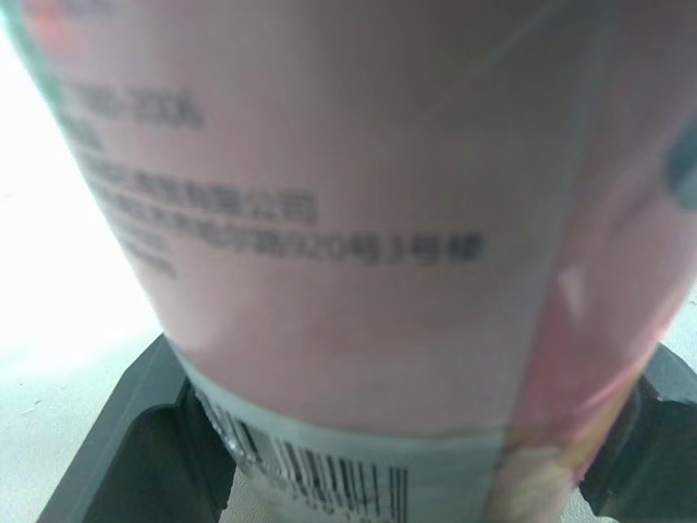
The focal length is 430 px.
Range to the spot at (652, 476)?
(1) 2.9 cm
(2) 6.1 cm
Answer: 2
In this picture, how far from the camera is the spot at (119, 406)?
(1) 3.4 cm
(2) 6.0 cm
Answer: 2
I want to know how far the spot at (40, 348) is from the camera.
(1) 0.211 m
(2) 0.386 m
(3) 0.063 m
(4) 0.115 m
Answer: 4
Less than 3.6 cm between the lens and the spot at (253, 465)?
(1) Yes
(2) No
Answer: 2
